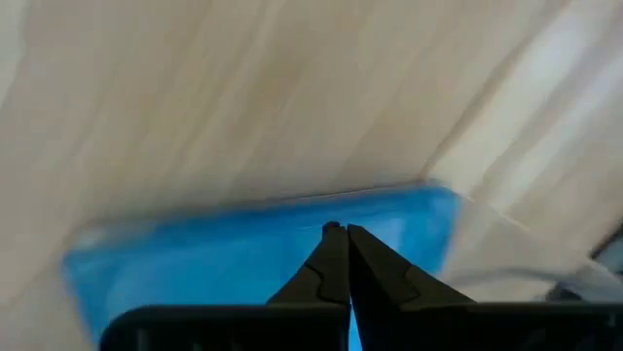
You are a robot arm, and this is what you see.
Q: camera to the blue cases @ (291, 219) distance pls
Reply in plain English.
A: From the lens, the blue cases @ (291, 219) is about 179 mm away.
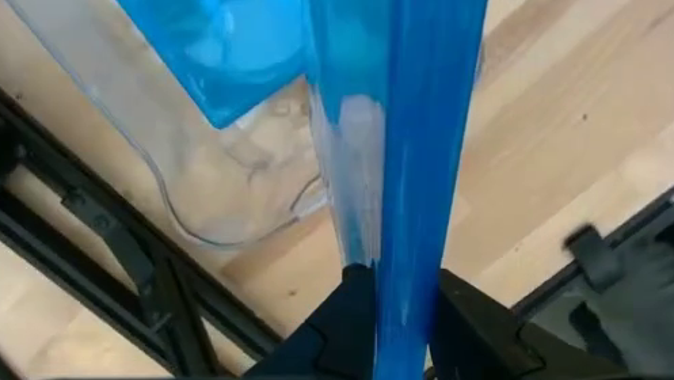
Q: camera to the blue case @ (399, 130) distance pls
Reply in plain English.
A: From the lens, the blue case @ (399, 130) is about 74 mm away.
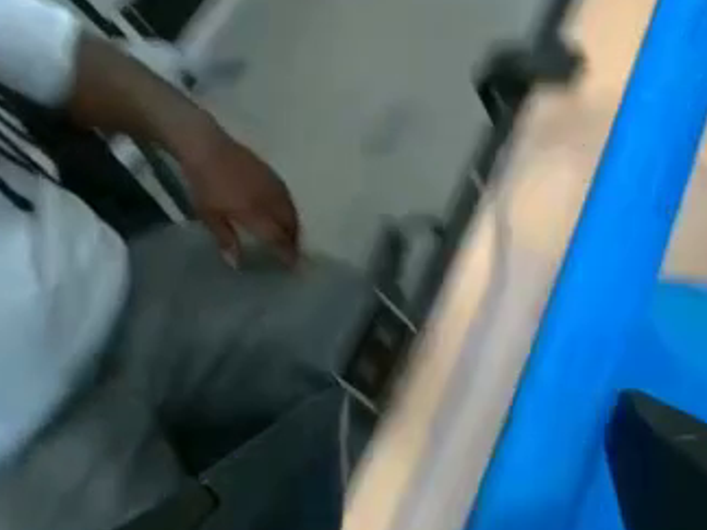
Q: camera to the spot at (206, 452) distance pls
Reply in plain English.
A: From the lens, the spot at (206, 452) is about 792 mm away.
